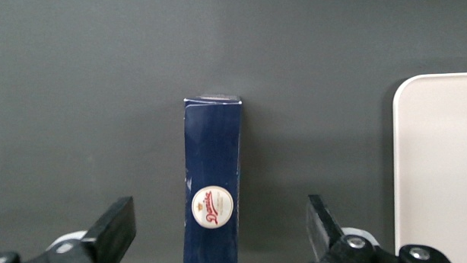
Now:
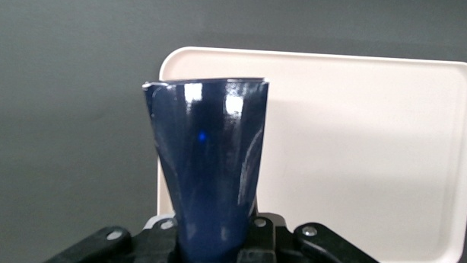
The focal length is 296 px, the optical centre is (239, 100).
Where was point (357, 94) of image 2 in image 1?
out of view
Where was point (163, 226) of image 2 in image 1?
on the gripper
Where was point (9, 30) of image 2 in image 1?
[260, 76]
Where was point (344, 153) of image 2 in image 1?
out of view
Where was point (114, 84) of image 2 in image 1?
[354, 117]
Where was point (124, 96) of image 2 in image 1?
[363, 127]
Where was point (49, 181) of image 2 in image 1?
[298, 215]
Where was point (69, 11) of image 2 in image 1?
[312, 53]
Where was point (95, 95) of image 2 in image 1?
[337, 129]
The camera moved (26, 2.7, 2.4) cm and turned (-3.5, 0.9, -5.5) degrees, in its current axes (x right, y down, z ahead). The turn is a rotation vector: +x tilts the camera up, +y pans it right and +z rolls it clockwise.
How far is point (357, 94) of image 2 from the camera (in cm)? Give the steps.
Match in image 1: out of view, so can't triangulate
Depth ≈ 32.5 cm
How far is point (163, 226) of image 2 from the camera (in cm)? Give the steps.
Match in image 1: it moves with the camera, so can't triangulate
Depth ≈ 11.5 cm
